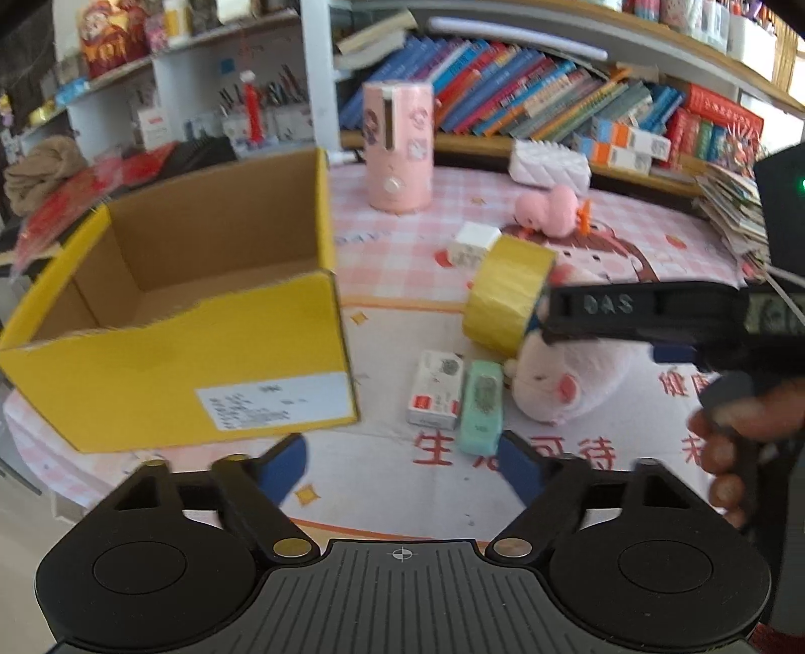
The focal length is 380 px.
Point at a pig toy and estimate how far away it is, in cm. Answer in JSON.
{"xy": [568, 377], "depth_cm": 20.4}
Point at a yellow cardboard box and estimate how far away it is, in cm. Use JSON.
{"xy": [191, 372], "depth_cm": 17.9}
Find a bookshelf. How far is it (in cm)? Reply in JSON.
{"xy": [553, 96], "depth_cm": 52.0}
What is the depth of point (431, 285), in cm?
34.4
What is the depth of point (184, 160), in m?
0.560
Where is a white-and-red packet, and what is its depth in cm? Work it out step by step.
Location: (434, 388)
Opposite edges: (412, 386), (461, 393)
Size in pixels = √((461 − 412)² + (393 − 386)²) = 49 px
Physical size ≈ 3.3 cm
Depth = focal length × physical size ÷ size in pixels = 380 × 3.3 ÷ 49 = 25.6 cm
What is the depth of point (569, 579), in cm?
4.9
